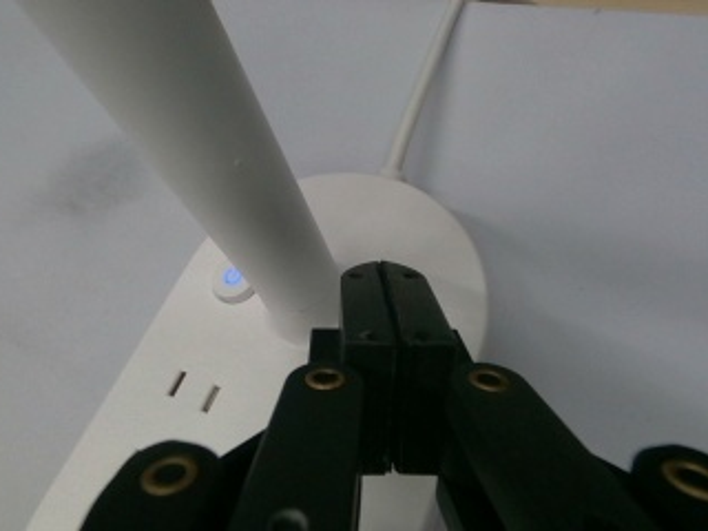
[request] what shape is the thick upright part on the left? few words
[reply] a long, smooth cylinder
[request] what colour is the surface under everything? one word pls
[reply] White
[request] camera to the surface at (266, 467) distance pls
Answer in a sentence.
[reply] I'd say 2.1 in.
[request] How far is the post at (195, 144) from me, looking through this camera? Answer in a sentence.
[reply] It's about 2.9 in away.
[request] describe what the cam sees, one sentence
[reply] A closed black gripper is in front of a white device with a thick upright post, a glowing blue button, two slots and a cable, on a pale surface.
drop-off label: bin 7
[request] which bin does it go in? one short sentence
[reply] It goes in bin 7.
